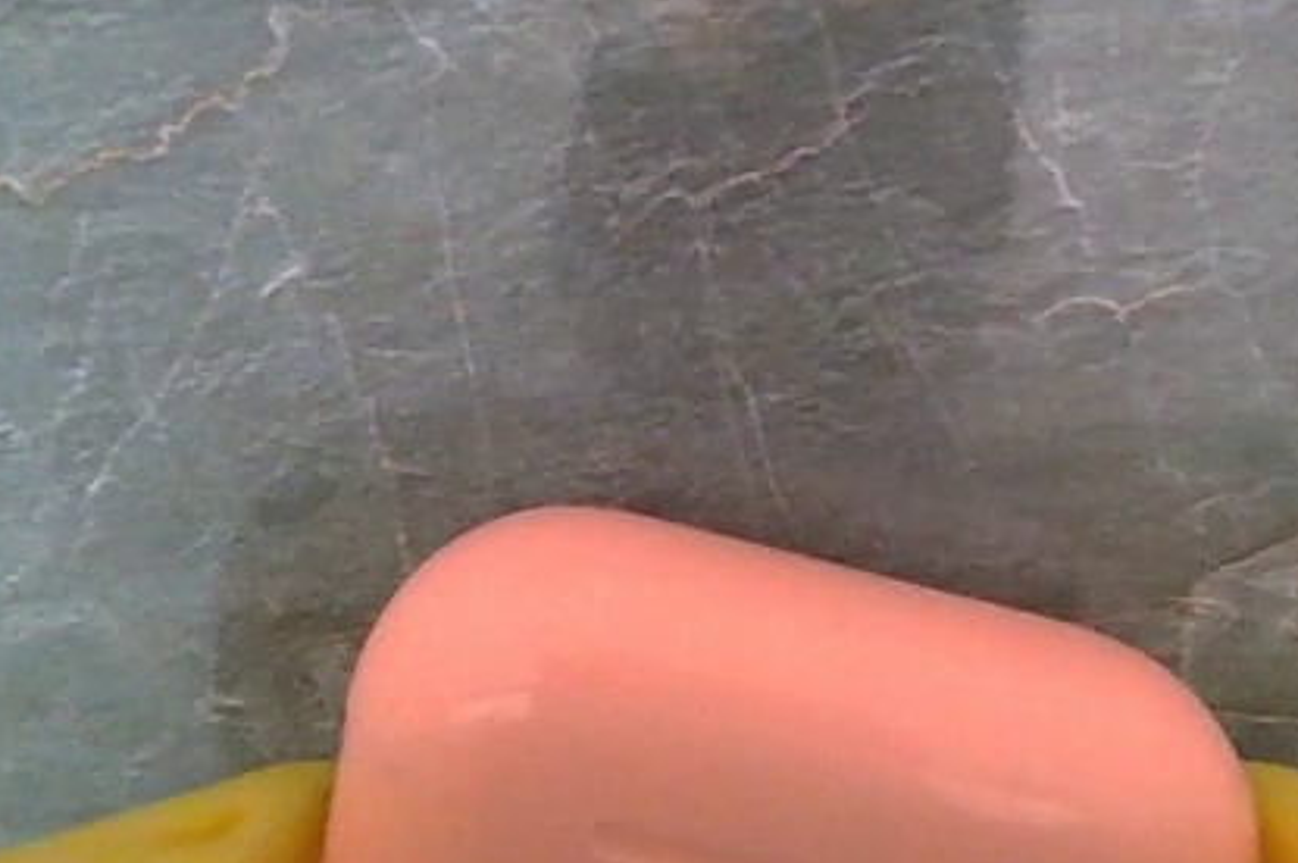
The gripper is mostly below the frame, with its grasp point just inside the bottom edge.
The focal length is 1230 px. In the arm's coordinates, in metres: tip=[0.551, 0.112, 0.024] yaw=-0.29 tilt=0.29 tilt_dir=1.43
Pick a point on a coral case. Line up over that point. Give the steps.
Coral case: at (786, 827)
Spot straight below the gripper: (787, 821)
Offset right in the image ≈ 0.001 m
Offset up in the image ≈ 0.012 m
Image right, in the arm's axes = (cos(yaw), sin(yaw)) = (cos(-0.29), sin(-0.29)) = (0.958, -0.286)
Image up, in the arm's axes = (-sin(yaw), cos(yaw)) = (0.286, 0.958)
Move = offset right * image right + offset up * image up = 0.001 * (0.958, -0.286) + 0.012 * (0.286, 0.958) = (0.004, 0.011) m
Target = tip + move = (0.551, 0.112) + (0.004, 0.011) = (0.555, 0.123) m
Length of the move = sqrt(0.004^2 + 0.011^2) = 0.012 m
Lined up before moving (within 0.02 m)? 0.012 < 0.02, so yes
